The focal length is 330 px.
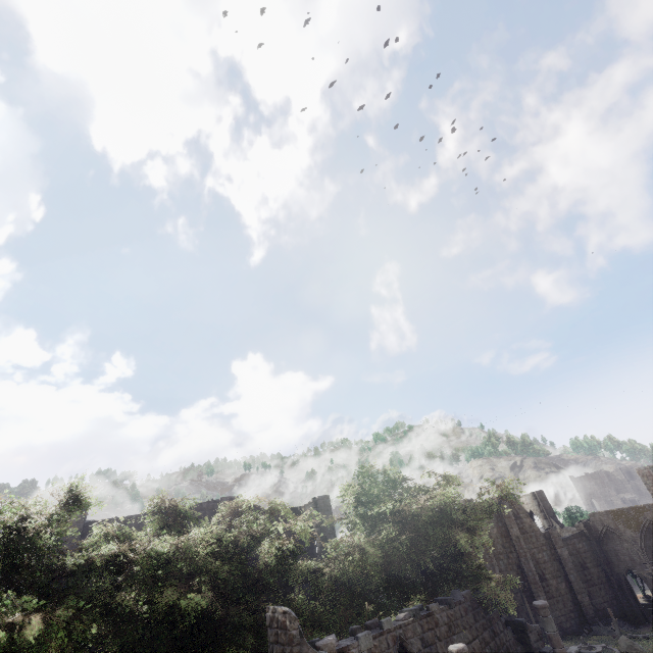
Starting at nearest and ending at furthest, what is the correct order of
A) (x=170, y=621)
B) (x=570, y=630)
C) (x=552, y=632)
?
1. (x=170, y=621)
2. (x=552, y=632)
3. (x=570, y=630)

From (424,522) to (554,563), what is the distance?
3266 cm

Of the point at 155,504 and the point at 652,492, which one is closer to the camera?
the point at 155,504

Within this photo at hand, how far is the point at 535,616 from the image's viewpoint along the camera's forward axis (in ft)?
107

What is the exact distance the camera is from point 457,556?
55.5 ft

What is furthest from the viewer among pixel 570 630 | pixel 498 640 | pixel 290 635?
pixel 570 630

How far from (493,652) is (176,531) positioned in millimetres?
15224

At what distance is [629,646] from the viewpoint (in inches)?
978

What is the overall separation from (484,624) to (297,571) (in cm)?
902

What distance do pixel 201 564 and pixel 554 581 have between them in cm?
4101

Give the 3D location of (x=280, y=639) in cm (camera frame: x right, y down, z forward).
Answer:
(-141, 949, 991)

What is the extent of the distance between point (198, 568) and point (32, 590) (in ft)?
16.0

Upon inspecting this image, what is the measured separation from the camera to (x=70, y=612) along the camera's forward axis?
7.83 metres

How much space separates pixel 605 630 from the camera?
31.7 metres

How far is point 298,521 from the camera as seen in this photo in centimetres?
1366

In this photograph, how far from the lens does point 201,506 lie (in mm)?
22984

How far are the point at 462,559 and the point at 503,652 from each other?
3634 mm

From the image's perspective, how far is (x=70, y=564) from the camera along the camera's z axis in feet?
36.4

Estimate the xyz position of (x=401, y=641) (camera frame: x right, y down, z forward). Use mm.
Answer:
(2810, 11795, 12234)

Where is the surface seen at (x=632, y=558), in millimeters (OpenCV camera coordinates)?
(33138, 25172, 35406)

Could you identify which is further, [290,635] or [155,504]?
[155,504]

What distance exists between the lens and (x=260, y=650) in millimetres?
14320
